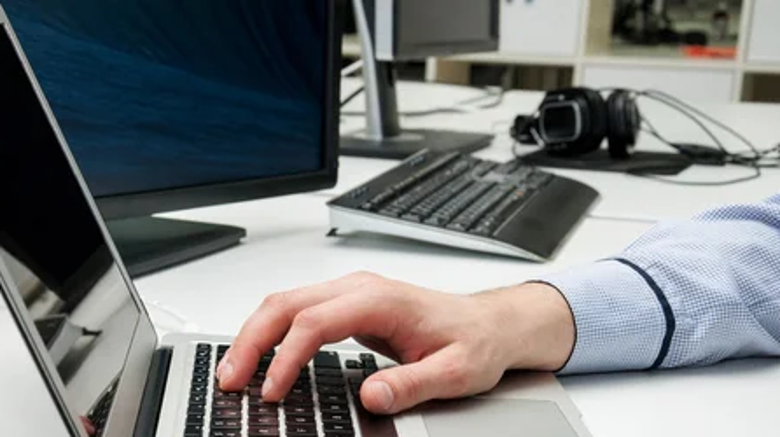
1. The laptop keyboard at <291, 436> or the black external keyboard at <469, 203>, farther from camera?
the black external keyboard
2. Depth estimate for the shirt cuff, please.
105.8 centimetres
